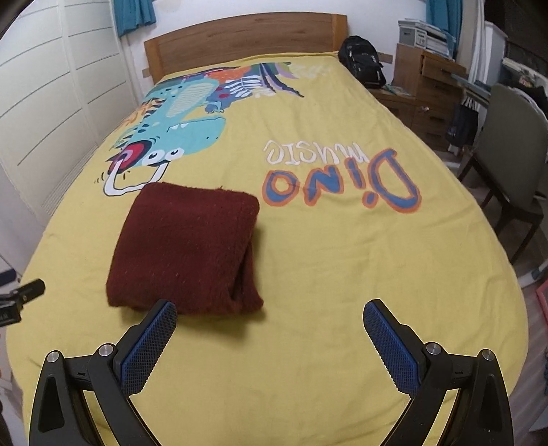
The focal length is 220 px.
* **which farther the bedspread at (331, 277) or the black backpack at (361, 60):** black backpack
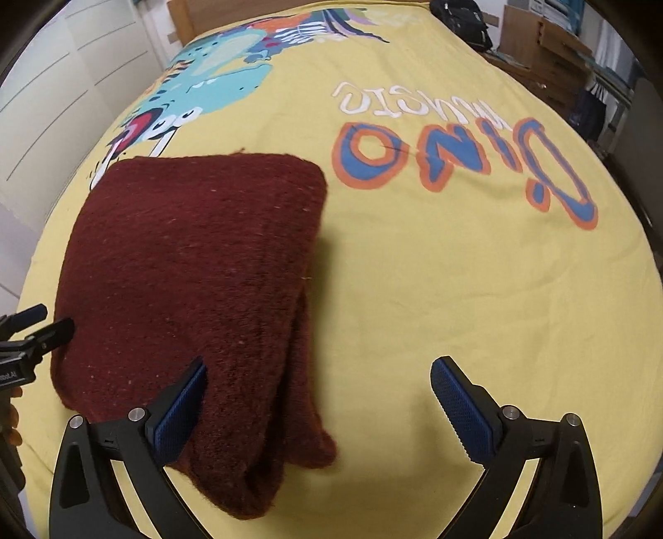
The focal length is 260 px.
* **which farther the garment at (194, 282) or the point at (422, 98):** point at (422, 98)
